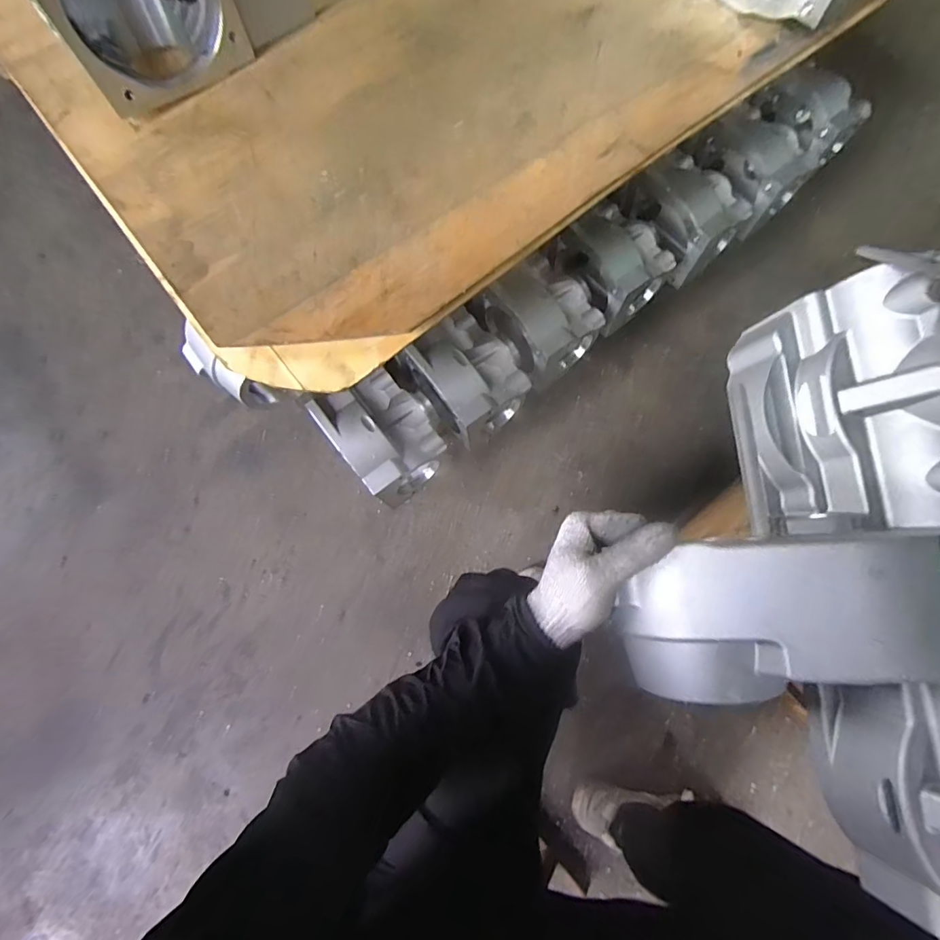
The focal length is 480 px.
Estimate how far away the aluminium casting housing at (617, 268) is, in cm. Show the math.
Opposite edges: (576, 221), (644, 306)
Real size ≈ 18.1 cm
Size in pixels = √((644 − 576)² + (306 − 221)²) = 109 px
Depth = focal length × real size / size in pixels = 480 × 18.1 / 109 = 79.7 cm
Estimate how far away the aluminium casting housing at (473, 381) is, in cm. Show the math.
Opposite edges: (432, 329), (509, 421)
Real size ≈ 18.6 cm
Size in pixels = √((509 − 432)² + (421 − 329)²) = 120 px
Depth = focal length × real size / size in pixels = 480 × 18.6 / 120 = 74.4 cm
